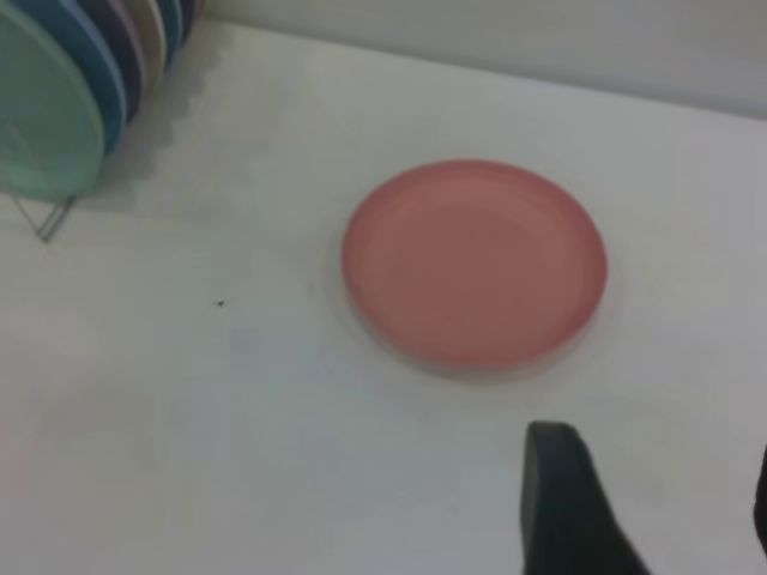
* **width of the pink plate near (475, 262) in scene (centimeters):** 20.1
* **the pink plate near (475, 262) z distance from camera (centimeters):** 57.1
